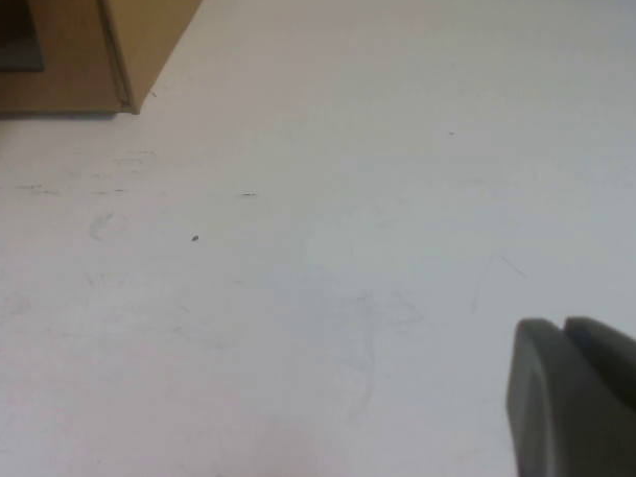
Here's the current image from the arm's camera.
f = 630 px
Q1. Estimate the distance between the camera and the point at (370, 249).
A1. 31cm.

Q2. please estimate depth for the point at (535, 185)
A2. 35cm.

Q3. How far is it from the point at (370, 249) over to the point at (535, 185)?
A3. 11cm.

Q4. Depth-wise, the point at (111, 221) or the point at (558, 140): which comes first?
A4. The point at (111, 221).

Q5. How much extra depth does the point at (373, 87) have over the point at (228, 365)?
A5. 18cm.

